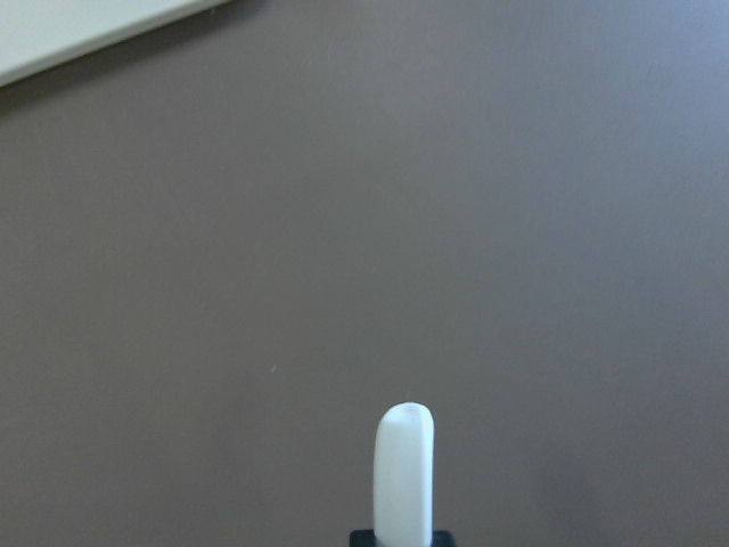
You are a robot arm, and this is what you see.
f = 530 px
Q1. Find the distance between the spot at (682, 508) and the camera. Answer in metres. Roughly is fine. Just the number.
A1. 0.23

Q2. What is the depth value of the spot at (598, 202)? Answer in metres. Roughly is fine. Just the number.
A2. 0.27

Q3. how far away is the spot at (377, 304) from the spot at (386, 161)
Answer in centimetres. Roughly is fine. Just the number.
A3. 7

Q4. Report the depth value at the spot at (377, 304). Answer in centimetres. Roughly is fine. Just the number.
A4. 24

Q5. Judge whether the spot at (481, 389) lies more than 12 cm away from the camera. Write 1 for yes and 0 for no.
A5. 1

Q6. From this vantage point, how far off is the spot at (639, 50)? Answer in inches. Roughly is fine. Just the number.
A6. 12

